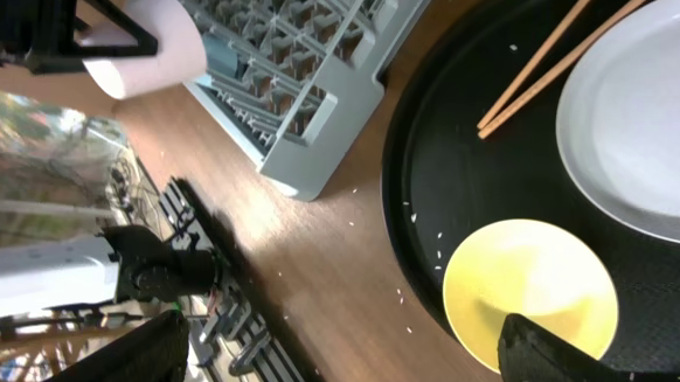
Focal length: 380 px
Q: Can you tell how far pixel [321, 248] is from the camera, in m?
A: About 0.462 metres.
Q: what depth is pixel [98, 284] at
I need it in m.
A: Depth: 0.402 metres.
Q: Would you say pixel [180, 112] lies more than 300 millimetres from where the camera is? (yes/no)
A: Yes.
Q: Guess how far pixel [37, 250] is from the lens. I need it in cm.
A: Close to 37.5 centimetres.
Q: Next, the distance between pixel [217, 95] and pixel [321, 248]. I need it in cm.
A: I get 31.5 centimetres.
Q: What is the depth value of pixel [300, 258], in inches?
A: It's 18.8 inches away.
